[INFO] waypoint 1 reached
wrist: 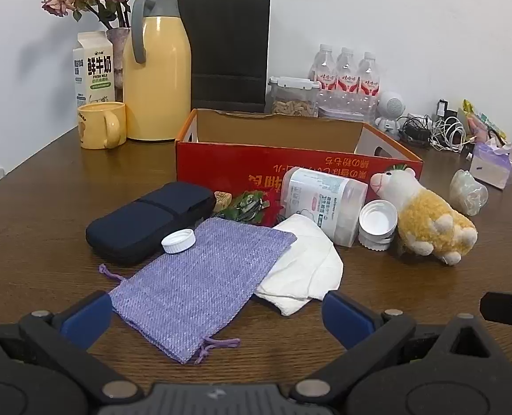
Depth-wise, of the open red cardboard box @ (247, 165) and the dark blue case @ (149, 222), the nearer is the dark blue case.
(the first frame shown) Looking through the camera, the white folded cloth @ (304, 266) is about 10.6 in away.
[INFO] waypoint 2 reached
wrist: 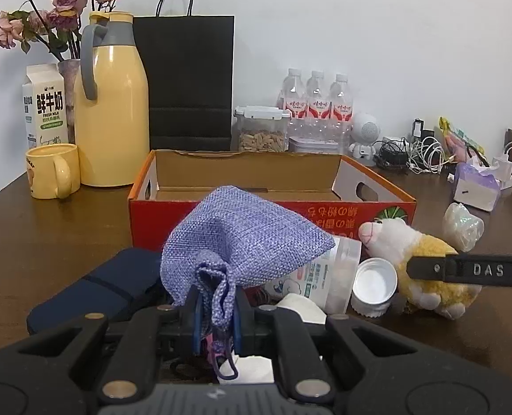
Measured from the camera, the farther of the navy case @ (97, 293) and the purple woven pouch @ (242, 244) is the navy case.
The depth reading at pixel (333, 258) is 9.9 in.
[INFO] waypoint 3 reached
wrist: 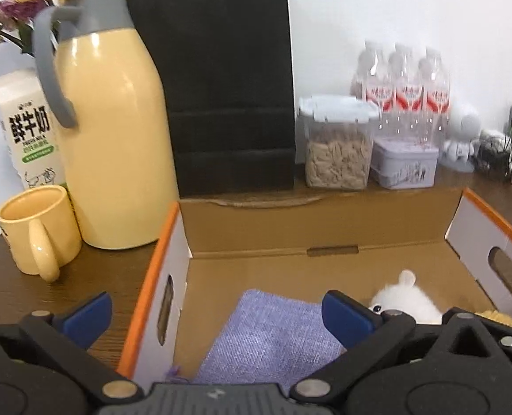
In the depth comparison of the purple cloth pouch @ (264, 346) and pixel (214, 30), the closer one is the purple cloth pouch @ (264, 346).
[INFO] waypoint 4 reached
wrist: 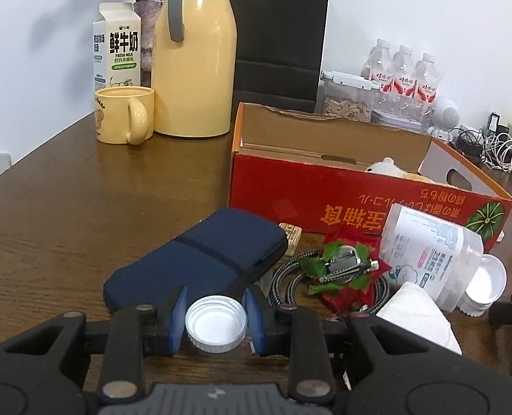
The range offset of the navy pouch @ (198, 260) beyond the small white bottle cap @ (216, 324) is 3.2 in.
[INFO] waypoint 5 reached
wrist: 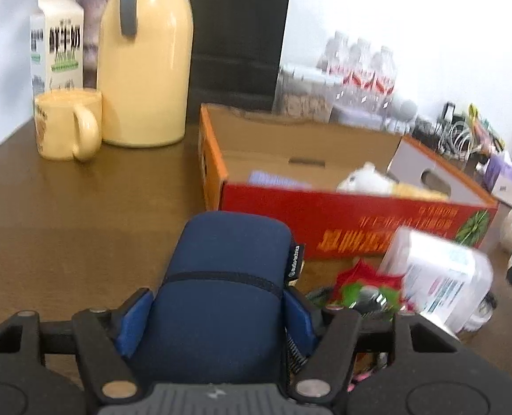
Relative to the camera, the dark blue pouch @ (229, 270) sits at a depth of 5.5 in.
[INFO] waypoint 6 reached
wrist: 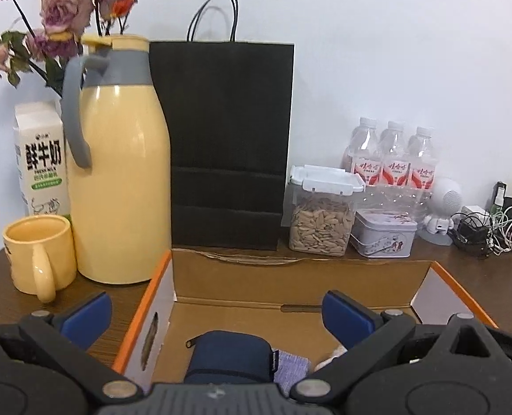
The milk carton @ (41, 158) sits 16.2 in from the camera.
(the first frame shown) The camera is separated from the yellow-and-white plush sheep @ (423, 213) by 11.3 in.
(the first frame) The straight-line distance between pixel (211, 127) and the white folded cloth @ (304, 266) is 15.3 in.
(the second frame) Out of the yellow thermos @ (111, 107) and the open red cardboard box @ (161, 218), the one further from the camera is the yellow thermos.
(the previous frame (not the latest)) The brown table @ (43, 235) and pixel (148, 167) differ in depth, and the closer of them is the brown table @ (43, 235).
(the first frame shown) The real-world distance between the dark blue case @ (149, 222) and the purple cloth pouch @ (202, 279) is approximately 3.2 in.
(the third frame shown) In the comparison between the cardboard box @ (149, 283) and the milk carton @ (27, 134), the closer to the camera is the cardboard box.
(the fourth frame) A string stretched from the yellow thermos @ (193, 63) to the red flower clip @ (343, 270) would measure 15.3 in.
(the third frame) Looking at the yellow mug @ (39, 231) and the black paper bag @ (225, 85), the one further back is the black paper bag.
